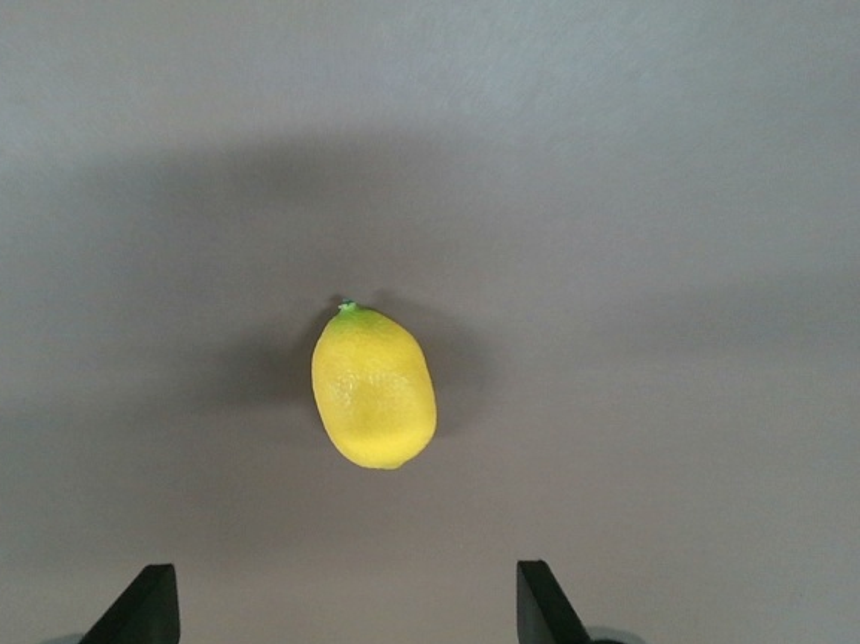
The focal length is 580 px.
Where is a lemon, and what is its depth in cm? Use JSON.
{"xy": [374, 395], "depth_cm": 29.0}
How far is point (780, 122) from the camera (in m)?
0.278
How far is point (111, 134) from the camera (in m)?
0.298
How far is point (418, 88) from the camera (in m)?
0.281
